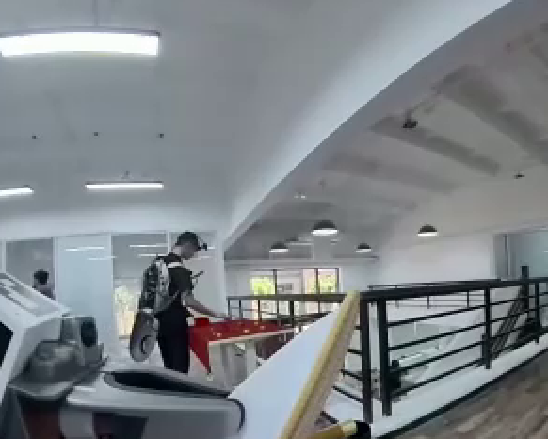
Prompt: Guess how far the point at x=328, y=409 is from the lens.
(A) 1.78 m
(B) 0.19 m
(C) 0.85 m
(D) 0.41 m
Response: A

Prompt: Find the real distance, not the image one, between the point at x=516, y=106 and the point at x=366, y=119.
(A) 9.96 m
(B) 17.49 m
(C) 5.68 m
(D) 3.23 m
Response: D

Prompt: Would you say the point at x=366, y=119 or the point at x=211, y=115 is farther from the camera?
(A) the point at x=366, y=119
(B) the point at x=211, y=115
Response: B

